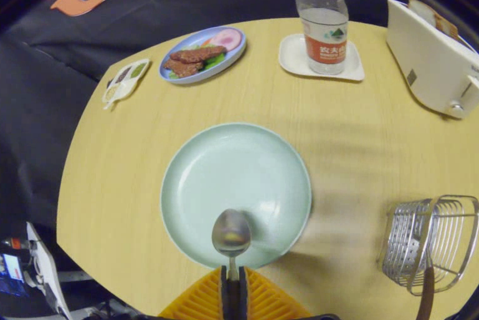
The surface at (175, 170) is 0.02 m above the table.
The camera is 0.26 m above the table.
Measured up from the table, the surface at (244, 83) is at 0.00 m.
